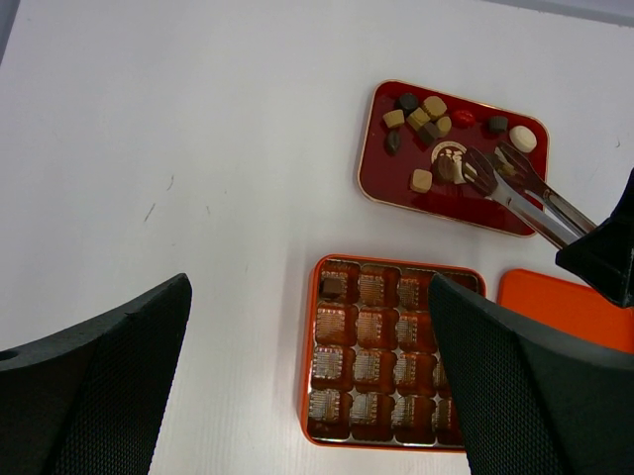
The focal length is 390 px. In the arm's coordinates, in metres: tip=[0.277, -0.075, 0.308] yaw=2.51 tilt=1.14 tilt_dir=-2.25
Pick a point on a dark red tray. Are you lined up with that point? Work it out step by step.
Dark red tray: at (381, 188)
Spot straight below the gripper: (279, 323)
Gap right in the image ≈ 0.119 m
Gap up in the image ≈ 0.160 m
Image right, in the arm's axes = (cos(yaw), sin(yaw)) = (cos(2.51), sin(2.51)) = (-0.807, 0.590)
Image up, in the arm's axes = (-sin(yaw), cos(yaw)) = (-0.590, -0.807)
Move = gap right * image right + gap up * image up = 0.119 * (-0.807, 0.590) + 0.160 * (-0.590, -0.807) = (-0.190, -0.059) m
Target = tip + move = (0.277, -0.075) + (-0.190, -0.059) = (0.087, -0.134) m
Distance to move = sqrt((-0.190)^2 + (-0.059)^2) = 0.199 m
Lined up (within 0.02 m)? 0.199 >= 0.02, so no
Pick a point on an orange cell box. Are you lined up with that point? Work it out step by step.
Orange cell box: at (390, 366)
Spot straight below the gripper: (279, 323)
Gap right in the image ≈ 0.120 m
Gap up in the image ≈ -0.046 m
Image right, in the arm's axes = (cos(yaw), sin(yaw)) = (cos(2.51), sin(2.51)) = (-0.807, 0.590)
Image up, in the arm's axes = (-sin(yaw), cos(yaw)) = (-0.590, -0.807)
Move = gap right * image right + gap up * image up = 0.120 * (-0.807, 0.590) + (-0.046) * (-0.590, -0.807) = (-0.070, 0.108) m
Target = tip + move = (0.277, -0.075) + (-0.070, 0.108) = (0.207, 0.033) m
Distance to move = sqrt((-0.070)^2 + 0.108^2) = 0.129 m
Lined up (within 0.02 m)? 0.129 >= 0.02, so no
